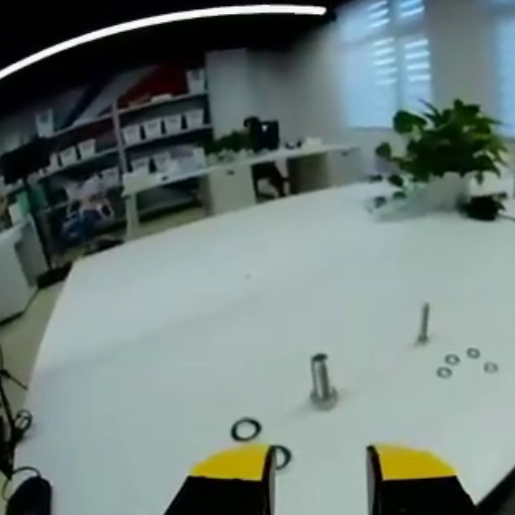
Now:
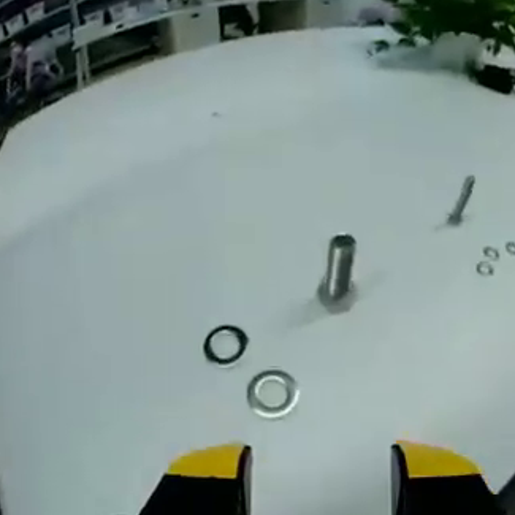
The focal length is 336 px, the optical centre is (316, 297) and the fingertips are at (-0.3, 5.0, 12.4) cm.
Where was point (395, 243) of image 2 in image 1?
[372, 361]
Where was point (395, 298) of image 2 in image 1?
[370, 398]
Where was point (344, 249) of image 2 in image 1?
[321, 363]
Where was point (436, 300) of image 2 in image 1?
[400, 397]
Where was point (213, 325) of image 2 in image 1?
[237, 418]
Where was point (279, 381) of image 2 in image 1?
[280, 452]
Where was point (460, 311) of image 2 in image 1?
[419, 404]
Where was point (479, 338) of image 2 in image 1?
[434, 421]
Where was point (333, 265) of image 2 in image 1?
[316, 375]
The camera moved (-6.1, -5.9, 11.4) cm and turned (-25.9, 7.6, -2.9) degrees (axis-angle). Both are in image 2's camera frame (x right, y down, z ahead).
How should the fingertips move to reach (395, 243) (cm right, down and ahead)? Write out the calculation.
Match in image 1: (372, 361)
Lens distortion: small
Corrected for the turn = (372, 361) rotated by (25.9, -7.6, 2.9) degrees = (327, 208)
Shift in x = 327 - 395 = -68 px
Pixels from centre = 327 - 316 = 11 px
Depth = (focal length * move right - pixels from centre * move ahead) / shift = (336 * (-6.1) - 11 * 11.4) / (-68) = (-2049.6 - 125.4) / (-68) = -2175 / (-68) = 32.0 cm
Right of the camera: about 7.8 cm
Down from the camera: about -5.3 cm
From the fingertips = (right, down, depth) - fingertips = (7.8, -5.3, 32.0) - (-0.3, 5.0, 12.4) = (8.1, -10.3, 19.6) cm
Would the fingertips close on that exact spot? no
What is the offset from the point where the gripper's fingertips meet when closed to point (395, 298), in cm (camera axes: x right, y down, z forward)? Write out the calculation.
Match in image 1: (370, 398)
Lens distortion: small
Corrected for the turn = (370, 398) rotated by (25.9, -7.6, 2.9) degrees = (322, 244)
Shift in x = 322 - 395 = -73 px
Pixels from centre = 322 - 316 = 6 px
Depth = (focal length * move right - pixels from centre * move ahead) / shift = (336 * (-6.1) - 6 * 11.4) / (-73) = (-2049.6 - 68.4) / (-73) = -2118 / (-73) = 29.0 cm
Right of the camera: about 7.0 cm
Down from the camera: about 0.1 cm
From the fingertips = (right, down, depth) - fingertips = (7.0, 0.1, 29.0) - (-0.3, 5.0, 12.4) = (7.3, -4.9, 16.6) cm
Would the fingertips close on that exact spot? no
